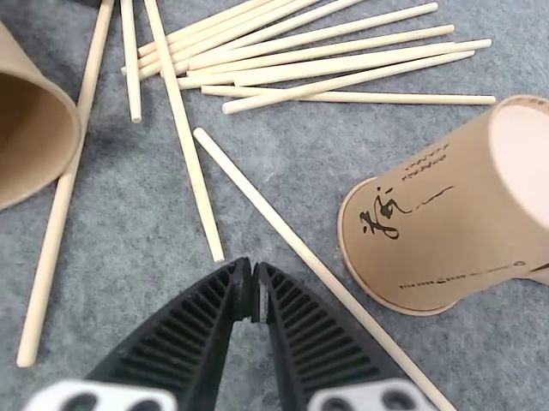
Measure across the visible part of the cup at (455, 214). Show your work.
True size ~ 5.8 cm
Opposite edges: (436, 141), (475, 291)
Size in the image = sqrt((475 - 436)**2 + (291 - 141)**2) = 155 px
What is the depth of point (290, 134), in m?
0.200
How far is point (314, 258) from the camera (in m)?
0.176
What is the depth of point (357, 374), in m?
0.084
